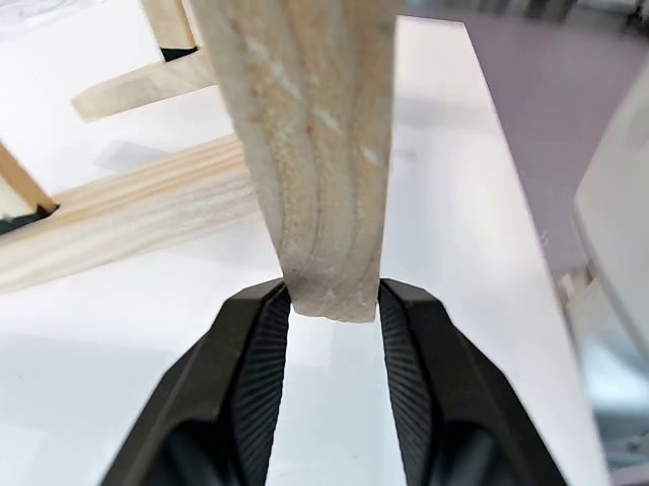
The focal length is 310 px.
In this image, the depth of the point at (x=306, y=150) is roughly 7 cm.
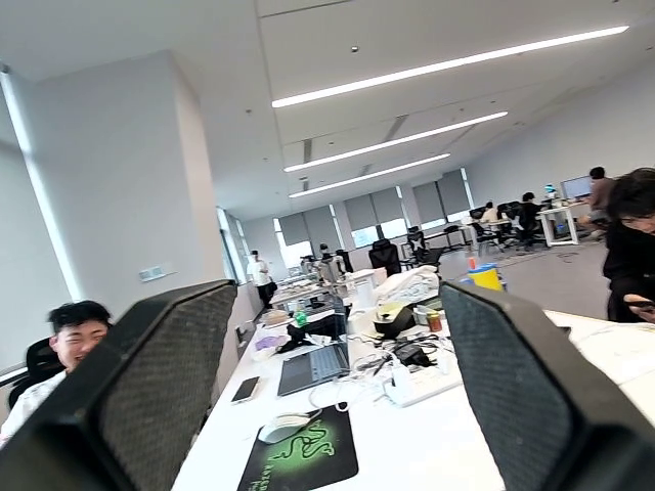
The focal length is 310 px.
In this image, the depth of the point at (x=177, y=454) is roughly 7 cm.
